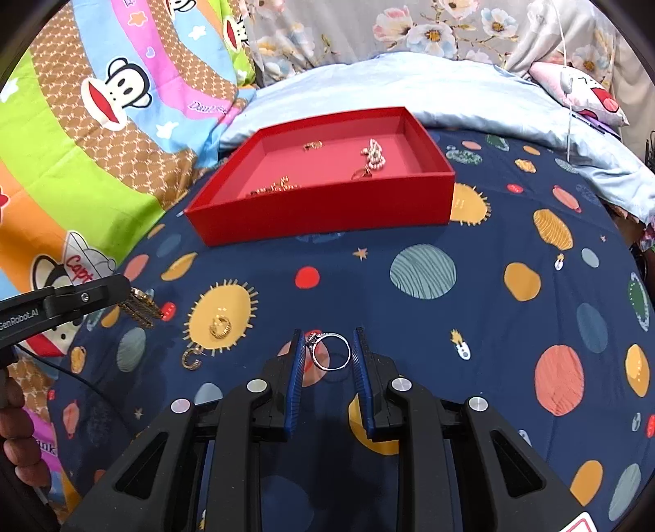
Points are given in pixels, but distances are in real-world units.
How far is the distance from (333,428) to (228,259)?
0.175m

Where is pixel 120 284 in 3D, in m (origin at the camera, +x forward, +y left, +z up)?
(0.125, 0.137, -0.006)

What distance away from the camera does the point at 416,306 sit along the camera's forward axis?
0.160m

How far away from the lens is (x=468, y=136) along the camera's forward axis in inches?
12.47

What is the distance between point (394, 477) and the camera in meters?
0.096

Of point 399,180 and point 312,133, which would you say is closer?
point 399,180

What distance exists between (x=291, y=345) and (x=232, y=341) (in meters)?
0.087

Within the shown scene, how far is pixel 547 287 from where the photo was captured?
0.459 ft

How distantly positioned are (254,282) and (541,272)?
0.237 meters

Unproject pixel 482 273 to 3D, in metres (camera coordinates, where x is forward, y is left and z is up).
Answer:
(0.162, -0.113, 0.001)

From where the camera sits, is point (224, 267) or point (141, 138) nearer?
point (224, 267)

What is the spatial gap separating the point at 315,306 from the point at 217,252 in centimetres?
12.9

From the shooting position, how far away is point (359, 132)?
1.152ft

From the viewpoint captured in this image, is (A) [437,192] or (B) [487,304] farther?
(A) [437,192]

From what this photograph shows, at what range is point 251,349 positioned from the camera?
164 millimetres

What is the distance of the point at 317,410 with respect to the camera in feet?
0.427

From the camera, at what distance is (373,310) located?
165 mm

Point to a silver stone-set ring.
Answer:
(330, 351)

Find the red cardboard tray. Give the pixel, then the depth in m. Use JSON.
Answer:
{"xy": [328, 213], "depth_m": 0.202}
